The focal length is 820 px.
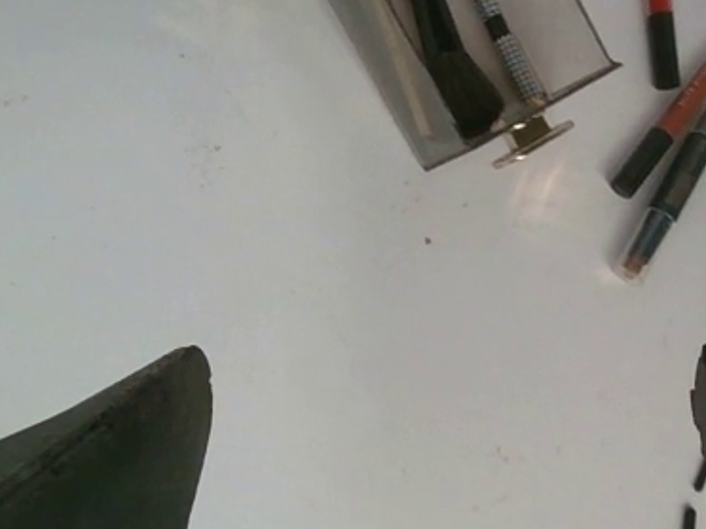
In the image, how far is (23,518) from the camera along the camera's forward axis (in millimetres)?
90

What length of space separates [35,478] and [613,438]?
1.131ft

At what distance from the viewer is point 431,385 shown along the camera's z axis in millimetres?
375

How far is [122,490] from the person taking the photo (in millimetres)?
114

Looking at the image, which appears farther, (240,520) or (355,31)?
(355,31)

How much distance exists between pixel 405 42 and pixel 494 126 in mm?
57

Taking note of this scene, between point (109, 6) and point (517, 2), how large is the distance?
188 mm

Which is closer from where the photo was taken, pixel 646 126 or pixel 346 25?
pixel 346 25

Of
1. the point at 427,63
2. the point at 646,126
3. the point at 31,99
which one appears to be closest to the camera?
the point at 31,99

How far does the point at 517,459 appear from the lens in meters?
0.380

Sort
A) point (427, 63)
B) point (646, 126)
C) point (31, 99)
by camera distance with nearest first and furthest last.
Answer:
point (31, 99), point (427, 63), point (646, 126)

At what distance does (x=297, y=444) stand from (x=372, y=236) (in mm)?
99

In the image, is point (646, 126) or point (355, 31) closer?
point (355, 31)

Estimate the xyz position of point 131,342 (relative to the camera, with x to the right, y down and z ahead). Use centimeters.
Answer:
(-9.0, 3.2, 35.2)

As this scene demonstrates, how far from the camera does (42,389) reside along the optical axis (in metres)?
0.345

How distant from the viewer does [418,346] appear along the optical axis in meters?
0.375

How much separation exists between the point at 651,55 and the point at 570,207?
0.306 feet

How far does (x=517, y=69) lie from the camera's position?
386mm

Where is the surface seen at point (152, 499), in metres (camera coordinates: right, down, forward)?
(-0.029, 0.035, 0.125)

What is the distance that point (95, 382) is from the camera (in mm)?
348

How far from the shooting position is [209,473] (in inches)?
13.93

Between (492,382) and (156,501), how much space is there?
27.3cm

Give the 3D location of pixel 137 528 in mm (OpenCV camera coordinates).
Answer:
(-30, 37, 118)
